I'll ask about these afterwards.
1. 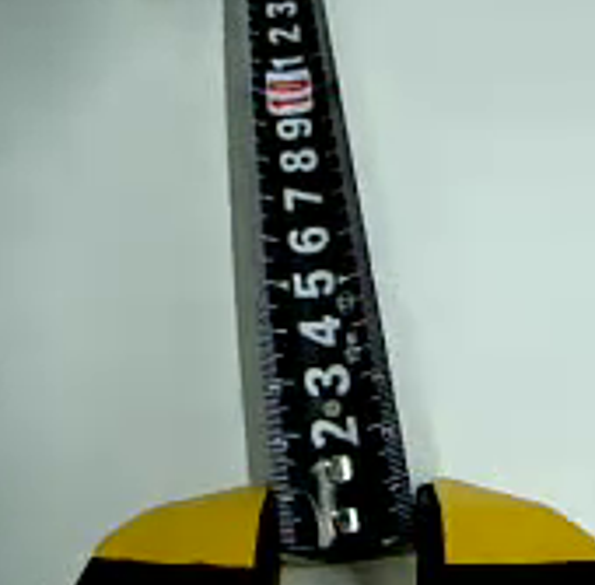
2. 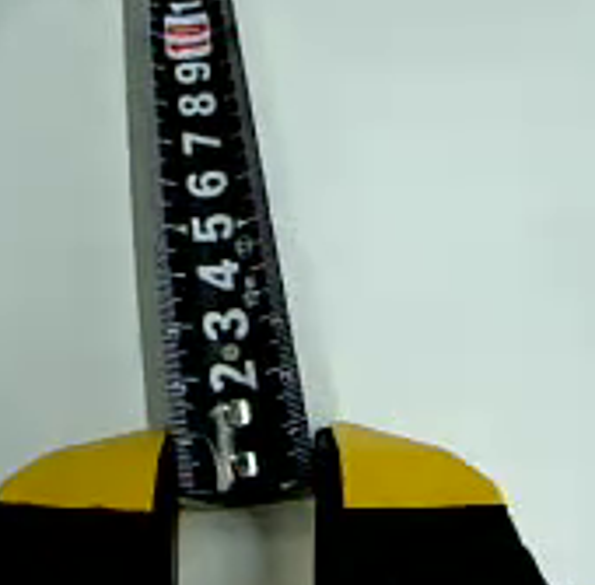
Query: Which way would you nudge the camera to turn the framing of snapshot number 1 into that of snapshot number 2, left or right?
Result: right
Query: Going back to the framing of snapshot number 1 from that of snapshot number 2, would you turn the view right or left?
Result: left
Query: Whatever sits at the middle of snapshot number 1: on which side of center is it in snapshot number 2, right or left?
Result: left
